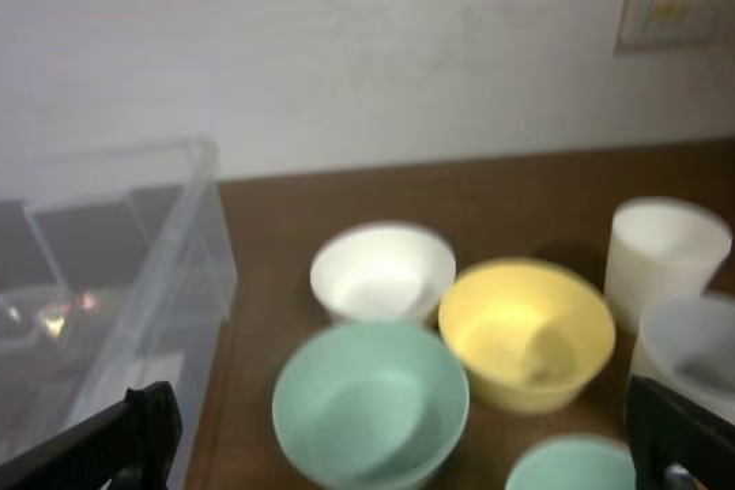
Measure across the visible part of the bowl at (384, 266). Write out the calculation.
Physical span ≈ 12.1 cm
Edges: (311, 272), (455, 272)
Span in pixels = 455 - 311 = 144 px
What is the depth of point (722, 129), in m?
0.611
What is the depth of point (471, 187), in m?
0.556
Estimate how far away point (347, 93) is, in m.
0.560
